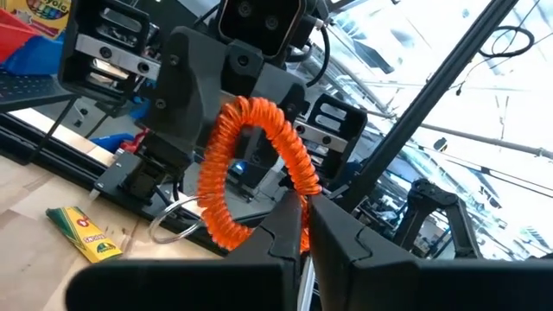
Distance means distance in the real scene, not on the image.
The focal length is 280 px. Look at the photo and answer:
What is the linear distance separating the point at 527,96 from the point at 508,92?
0.167m

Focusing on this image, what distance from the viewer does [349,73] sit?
163.97 inches

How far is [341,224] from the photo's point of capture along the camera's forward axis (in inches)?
2.99

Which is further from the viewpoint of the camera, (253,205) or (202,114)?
(253,205)

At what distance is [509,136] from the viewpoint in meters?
3.418

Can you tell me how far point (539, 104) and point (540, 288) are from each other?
3960 mm

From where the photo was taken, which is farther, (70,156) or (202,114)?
(70,156)

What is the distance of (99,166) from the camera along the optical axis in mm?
500

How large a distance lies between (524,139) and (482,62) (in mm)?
1149

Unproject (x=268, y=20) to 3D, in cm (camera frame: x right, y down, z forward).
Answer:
(-0.7, -8.7, 17.6)

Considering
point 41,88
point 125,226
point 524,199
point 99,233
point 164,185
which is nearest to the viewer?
point 41,88

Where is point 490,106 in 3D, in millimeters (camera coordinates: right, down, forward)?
(2515, -611, 3292)

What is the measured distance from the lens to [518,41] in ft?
8.246

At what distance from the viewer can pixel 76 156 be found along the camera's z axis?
47.8cm

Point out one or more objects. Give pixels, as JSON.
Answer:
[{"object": "coil", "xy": [251, 168]}]

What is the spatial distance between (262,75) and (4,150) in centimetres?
46.4

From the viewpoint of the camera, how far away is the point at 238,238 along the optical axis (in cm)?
10.2

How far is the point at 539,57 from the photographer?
102.06 inches
